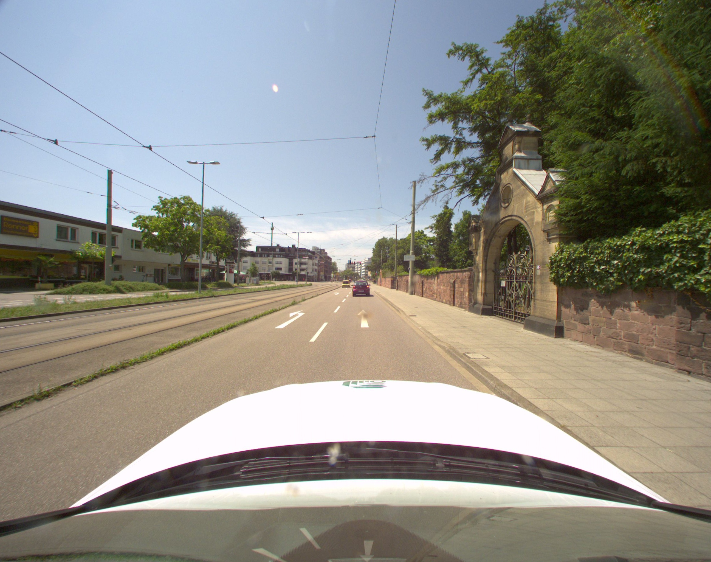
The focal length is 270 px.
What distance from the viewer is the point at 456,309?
12.4 m

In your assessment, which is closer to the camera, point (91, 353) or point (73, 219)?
point (91, 353)

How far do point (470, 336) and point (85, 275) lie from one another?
137 feet

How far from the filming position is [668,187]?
15.0ft

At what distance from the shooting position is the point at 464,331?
743 centimetres

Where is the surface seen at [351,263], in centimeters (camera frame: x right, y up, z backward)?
(-222, 379, -6565)

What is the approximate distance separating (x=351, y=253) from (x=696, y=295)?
62.5 metres

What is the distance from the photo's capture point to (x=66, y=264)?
2764cm

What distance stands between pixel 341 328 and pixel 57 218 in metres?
33.1

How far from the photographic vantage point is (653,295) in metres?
4.57

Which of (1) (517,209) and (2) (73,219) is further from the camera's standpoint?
(2) (73,219)

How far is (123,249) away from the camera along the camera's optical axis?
31.9 m

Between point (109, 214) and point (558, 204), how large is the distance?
31.5 m

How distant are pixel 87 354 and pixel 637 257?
415 inches

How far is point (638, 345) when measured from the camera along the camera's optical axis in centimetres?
479

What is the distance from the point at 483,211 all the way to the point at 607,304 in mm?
5955

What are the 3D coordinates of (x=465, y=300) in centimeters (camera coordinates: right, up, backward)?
(503, -101, -1270)

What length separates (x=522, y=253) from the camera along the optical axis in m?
8.77

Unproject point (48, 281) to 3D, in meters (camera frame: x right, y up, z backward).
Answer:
(-26.34, -0.18, -22.47)

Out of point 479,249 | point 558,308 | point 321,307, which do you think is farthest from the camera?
point 321,307

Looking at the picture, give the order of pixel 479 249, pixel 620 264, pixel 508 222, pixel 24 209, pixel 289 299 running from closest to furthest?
pixel 620 264
pixel 508 222
pixel 479 249
pixel 289 299
pixel 24 209

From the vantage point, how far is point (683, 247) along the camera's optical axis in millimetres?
3911

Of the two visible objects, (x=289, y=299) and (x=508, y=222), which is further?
(x=289, y=299)
